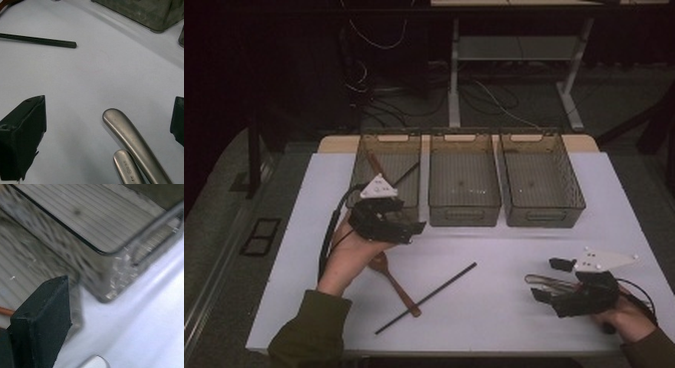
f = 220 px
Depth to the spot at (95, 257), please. 170 mm
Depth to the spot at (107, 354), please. 194 mm
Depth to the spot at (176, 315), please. 212 mm
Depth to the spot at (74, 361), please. 192 mm
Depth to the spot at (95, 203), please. 317 mm
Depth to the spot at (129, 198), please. 321 mm
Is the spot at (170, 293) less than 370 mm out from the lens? Yes
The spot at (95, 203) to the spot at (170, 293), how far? 172 mm
